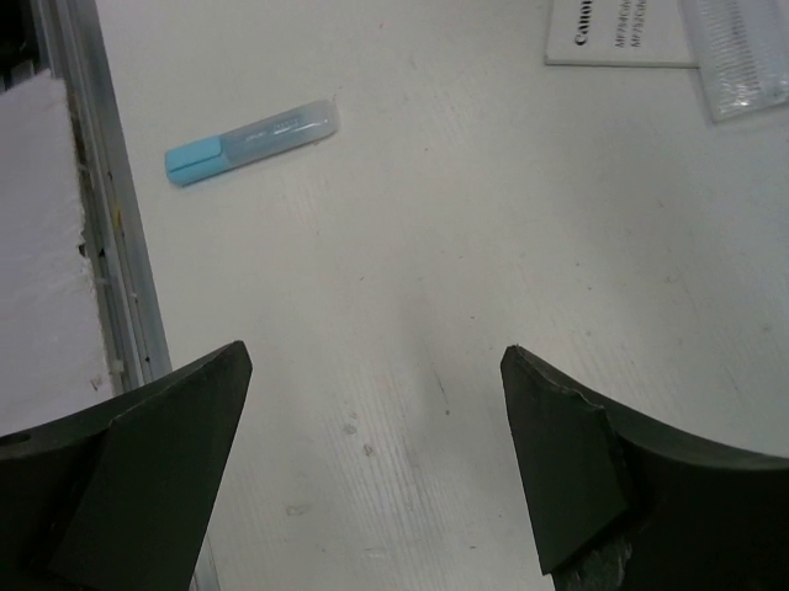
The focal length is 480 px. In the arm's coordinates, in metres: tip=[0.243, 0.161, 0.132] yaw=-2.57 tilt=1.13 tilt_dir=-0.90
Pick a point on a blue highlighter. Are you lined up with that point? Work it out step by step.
Blue highlighter: at (190, 163)
Spot straight below the gripper: (430, 383)
Offset right in the image: about -0.151 m
Offset up in the image: about 0.140 m
Image right, in the arm's axes = (cos(yaw), sin(yaw)) = (cos(-2.57), sin(-2.57)) = (-0.841, -0.541)
Image up, in the arm's axes = (-sin(yaw), cos(yaw)) = (0.541, -0.841)
Move = offset right * image right + offset up * image up = -0.151 * (-0.841, -0.541) + 0.140 * (0.541, -0.841) = (0.203, -0.036) m
Target = tip + move = (0.243, 0.161) + (0.203, -0.036) = (0.446, 0.125) m
Distance to move = sqrt(0.203^2 + (-0.036)^2) = 0.206 m
Lined up (within 0.02 m)? 0.206 >= 0.02, so no
